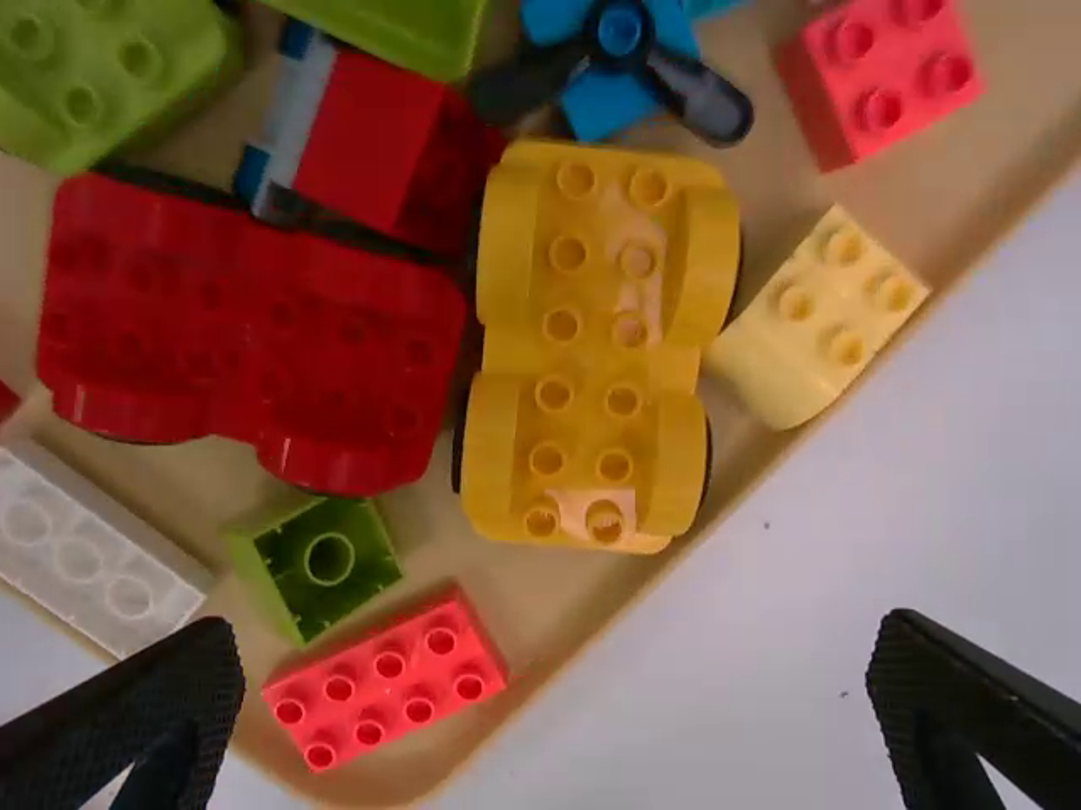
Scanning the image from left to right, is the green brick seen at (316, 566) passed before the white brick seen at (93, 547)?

No

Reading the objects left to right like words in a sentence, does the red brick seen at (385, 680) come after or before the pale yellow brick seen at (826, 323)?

Before

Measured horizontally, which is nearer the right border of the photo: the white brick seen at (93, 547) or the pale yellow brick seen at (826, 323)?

The pale yellow brick

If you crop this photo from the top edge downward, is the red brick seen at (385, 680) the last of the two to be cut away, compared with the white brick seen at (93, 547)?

Yes

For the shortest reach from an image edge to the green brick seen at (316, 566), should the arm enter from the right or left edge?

Left

